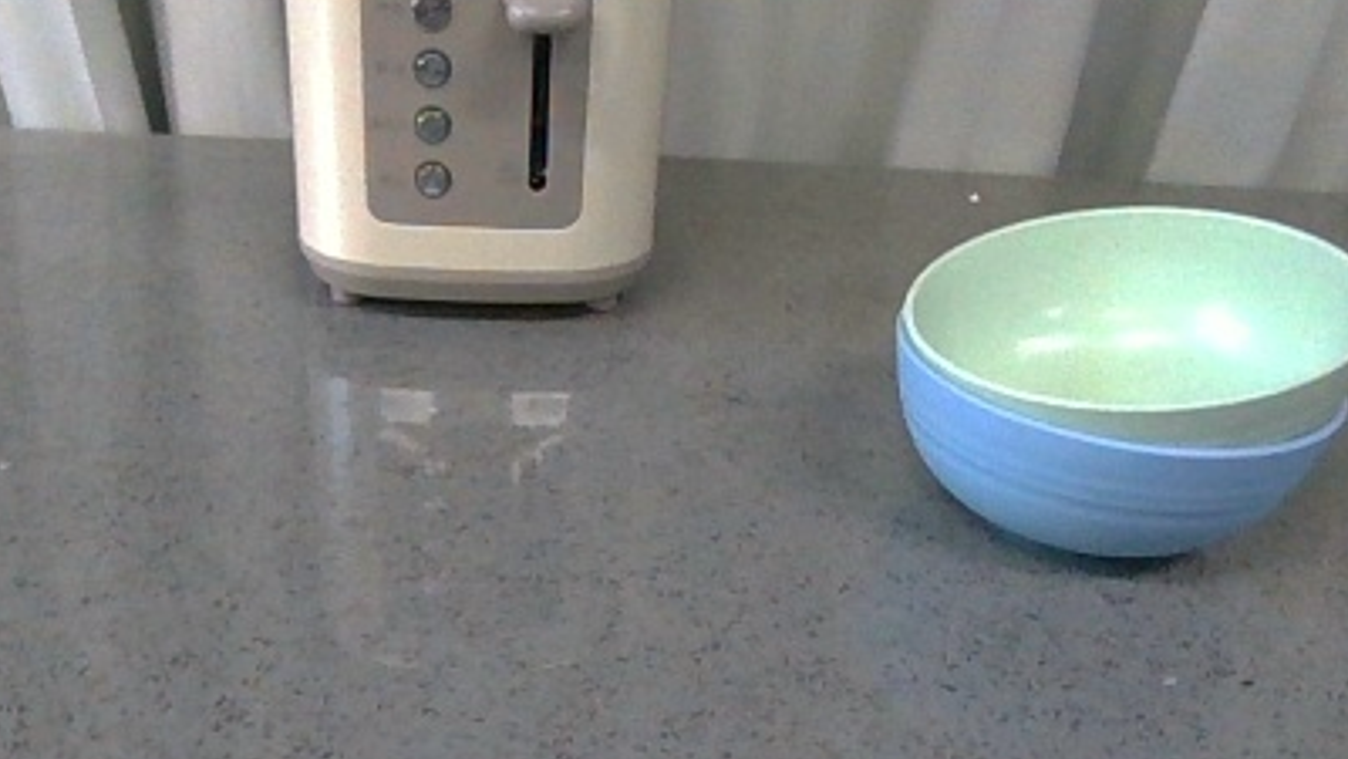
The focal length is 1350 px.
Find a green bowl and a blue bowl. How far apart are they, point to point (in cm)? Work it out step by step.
Green bowl: at (1167, 325), depth ≈ 46.2 cm
Blue bowl: at (1046, 484), depth ≈ 38.4 cm
Gap across the image ≈ 9.3 cm
Depth gap = 46.2 − 38.4 = 7.8 cm
Total distance = √(gap across the image² + depth gap²) = √(9.3² + 7.8²) = 12.1 cm
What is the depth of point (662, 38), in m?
0.51
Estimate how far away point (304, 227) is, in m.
0.55
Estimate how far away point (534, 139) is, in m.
0.51
